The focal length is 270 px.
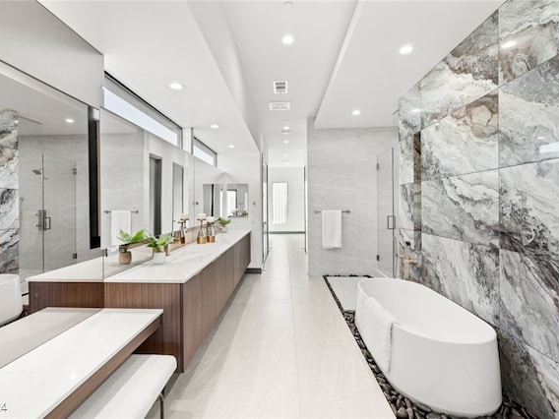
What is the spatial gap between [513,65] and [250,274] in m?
4.25

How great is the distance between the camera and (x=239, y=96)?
9.30 feet

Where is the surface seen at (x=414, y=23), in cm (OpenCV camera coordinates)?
(97, -134, 198)

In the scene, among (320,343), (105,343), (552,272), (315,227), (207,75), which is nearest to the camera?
(105,343)

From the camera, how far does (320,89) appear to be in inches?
146

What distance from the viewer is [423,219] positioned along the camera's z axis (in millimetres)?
2789

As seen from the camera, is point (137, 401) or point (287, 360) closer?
point (137, 401)

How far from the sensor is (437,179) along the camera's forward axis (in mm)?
2563

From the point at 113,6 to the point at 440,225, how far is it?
2.86m

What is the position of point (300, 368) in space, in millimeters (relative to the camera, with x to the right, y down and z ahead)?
(157, 1216, 2058)

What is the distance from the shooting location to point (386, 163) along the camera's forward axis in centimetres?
452

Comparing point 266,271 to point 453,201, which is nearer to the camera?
point 453,201

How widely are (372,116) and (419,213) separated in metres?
1.96

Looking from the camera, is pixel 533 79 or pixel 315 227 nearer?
pixel 533 79

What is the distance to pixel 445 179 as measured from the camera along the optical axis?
8.04 ft

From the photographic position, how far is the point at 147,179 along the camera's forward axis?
2256 millimetres

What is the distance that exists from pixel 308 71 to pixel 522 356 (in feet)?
10.4

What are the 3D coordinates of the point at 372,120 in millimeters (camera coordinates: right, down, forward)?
(1488, -1438, 4403)

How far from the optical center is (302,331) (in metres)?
2.67

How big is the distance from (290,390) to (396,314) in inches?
57.6

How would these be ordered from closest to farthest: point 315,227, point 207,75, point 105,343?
point 105,343 < point 207,75 < point 315,227

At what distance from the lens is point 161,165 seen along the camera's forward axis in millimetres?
2543

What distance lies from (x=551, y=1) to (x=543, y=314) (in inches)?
67.7
